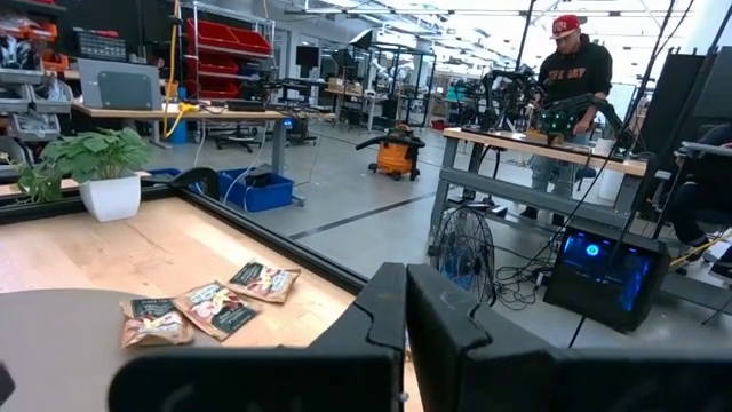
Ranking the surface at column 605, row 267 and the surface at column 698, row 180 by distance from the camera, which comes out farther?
surface at column 698, row 180
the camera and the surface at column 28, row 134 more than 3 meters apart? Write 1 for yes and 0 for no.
0
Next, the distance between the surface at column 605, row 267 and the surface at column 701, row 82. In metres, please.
1.08
